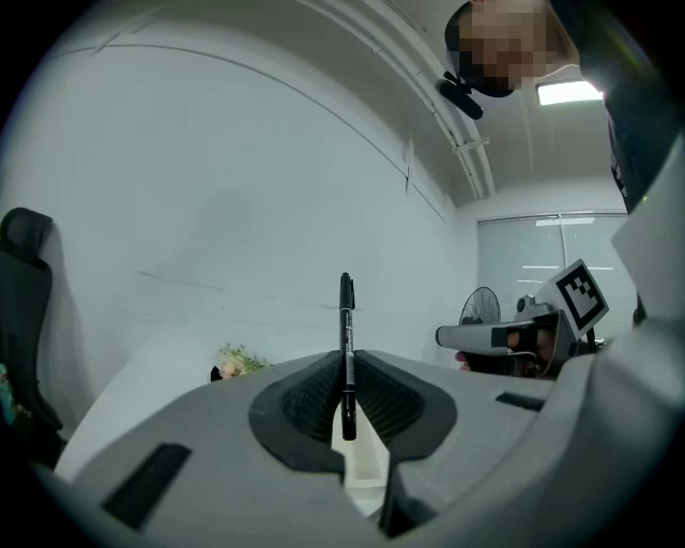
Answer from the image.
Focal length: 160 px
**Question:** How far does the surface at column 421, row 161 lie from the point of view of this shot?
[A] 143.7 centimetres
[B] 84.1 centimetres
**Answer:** A

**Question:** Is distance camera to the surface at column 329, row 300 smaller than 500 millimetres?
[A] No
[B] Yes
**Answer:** A

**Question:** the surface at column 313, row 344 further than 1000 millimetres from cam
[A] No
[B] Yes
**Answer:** A

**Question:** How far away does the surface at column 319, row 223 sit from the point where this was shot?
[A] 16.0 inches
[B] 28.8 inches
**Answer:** B

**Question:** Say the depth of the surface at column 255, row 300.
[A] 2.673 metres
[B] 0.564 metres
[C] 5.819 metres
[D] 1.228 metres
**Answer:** B

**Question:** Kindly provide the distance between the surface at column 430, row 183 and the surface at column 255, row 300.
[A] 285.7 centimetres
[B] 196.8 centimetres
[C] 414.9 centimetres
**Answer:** B

